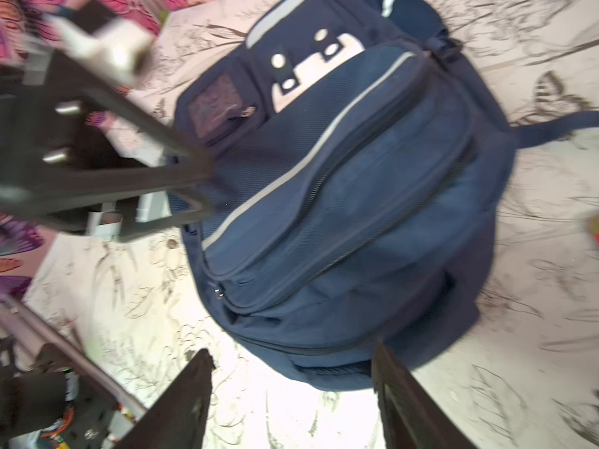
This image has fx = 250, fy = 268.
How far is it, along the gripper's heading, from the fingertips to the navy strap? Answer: 19.0 centimeters.
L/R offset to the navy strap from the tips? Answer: Right: 24.0 centimeters.
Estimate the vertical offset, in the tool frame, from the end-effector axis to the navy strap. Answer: Up: 4.5 centimeters.
